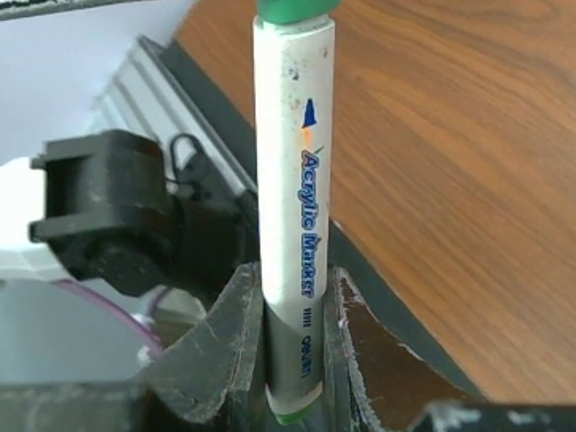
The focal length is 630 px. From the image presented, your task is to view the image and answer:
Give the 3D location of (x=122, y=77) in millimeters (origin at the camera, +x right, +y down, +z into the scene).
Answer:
(-173, -145, 654)

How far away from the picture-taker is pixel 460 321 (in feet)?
1.118

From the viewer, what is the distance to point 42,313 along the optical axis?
24.72 inches

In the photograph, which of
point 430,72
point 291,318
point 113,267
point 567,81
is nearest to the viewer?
point 291,318

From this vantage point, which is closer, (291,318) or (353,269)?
(291,318)

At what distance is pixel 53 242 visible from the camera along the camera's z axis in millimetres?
346

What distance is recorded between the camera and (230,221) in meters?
0.445

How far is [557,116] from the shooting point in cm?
33.4

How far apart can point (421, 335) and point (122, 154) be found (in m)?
0.203

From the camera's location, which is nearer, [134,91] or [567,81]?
[567,81]

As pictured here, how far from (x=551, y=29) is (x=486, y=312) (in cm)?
16.5

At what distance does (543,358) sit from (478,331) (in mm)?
37

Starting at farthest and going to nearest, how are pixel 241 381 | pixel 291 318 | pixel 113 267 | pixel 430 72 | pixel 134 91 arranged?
pixel 134 91 > pixel 430 72 > pixel 113 267 > pixel 291 318 > pixel 241 381

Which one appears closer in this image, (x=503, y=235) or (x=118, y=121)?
(x=503, y=235)

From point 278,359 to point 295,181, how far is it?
0.128ft

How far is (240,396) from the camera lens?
7.7cm

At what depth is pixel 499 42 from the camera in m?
0.370

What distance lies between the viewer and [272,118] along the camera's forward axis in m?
0.097

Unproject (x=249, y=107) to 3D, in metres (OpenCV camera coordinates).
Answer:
(-0.031, -0.089, 0.512)

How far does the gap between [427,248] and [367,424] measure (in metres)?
0.314

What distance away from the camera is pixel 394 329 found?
14.45 inches

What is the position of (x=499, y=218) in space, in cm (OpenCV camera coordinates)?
(11.6, 0.1, 34.1)
